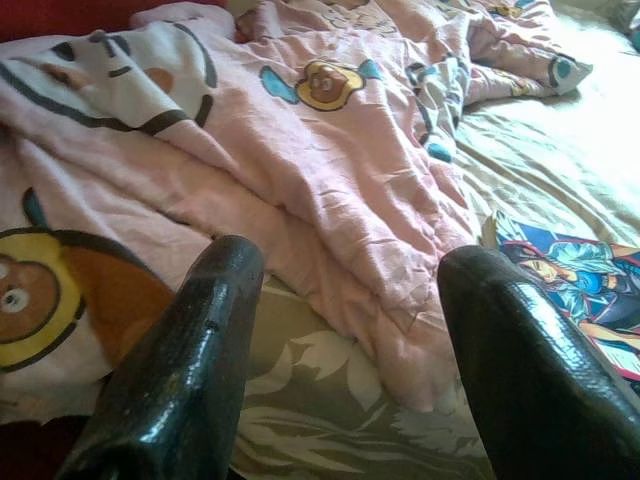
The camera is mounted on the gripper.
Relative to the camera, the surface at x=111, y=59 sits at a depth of 301 mm.
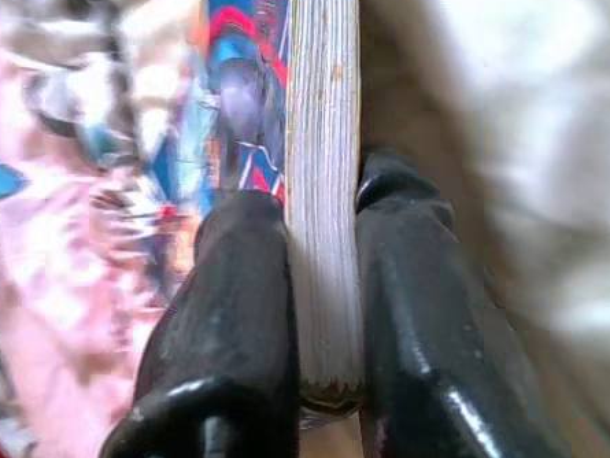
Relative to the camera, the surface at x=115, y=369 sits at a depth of 285 mm.
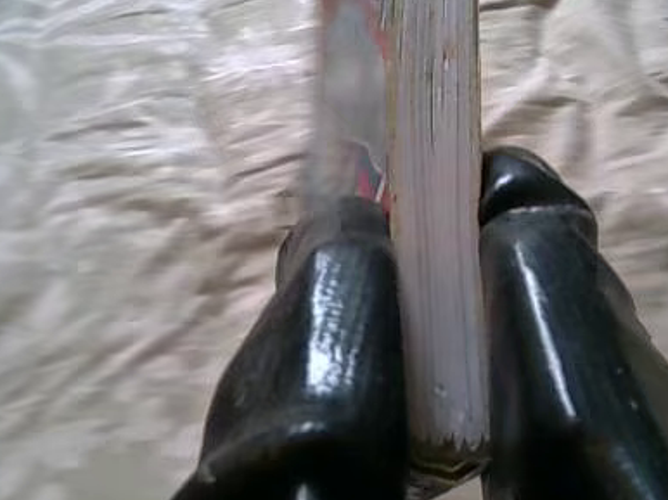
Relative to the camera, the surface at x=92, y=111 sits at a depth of 584 mm.
